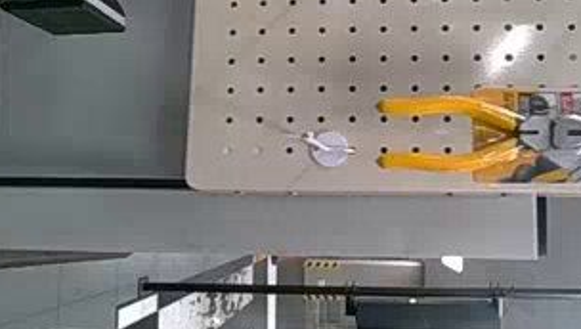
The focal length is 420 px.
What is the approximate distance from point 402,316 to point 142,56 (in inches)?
69.52

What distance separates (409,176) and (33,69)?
1.383 feet

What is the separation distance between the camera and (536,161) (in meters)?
0.28

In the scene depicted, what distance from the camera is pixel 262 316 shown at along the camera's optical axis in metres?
3.08

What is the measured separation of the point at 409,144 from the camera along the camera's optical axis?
37.1cm

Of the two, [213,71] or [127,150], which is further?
[127,150]

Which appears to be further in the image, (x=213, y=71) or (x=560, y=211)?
(x=560, y=211)

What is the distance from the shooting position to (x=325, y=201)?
1.340ft

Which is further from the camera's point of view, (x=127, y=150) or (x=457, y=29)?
(x=127, y=150)

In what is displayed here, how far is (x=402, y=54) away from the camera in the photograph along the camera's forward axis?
0.38m

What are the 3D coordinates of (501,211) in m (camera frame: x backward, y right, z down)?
(-0.379, 0.203, 0.045)

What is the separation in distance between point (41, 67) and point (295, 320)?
315.4 centimetres

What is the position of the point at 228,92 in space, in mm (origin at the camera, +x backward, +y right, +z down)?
(-404, -58, -68)

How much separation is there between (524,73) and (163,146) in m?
0.36

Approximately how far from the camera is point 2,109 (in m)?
0.48

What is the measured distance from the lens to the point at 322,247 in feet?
1.33

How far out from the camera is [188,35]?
1.496ft

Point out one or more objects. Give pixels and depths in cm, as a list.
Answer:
- yellow pliers (495, 111): 27.8 cm
